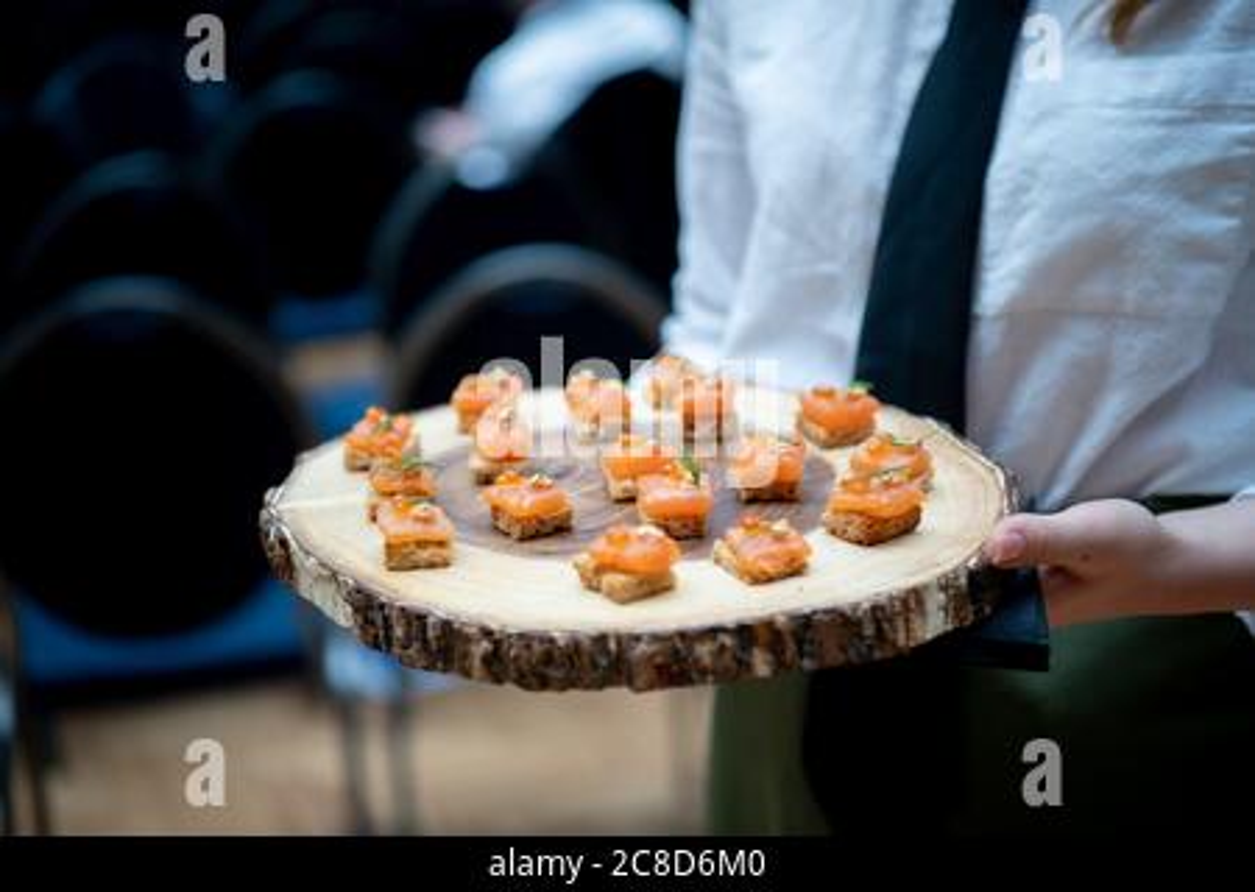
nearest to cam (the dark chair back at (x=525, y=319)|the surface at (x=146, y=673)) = The dark chair back at (x=525, y=319).
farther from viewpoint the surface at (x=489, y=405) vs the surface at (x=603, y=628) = The surface at (x=489, y=405).
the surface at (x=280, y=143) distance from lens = 4.6 m.
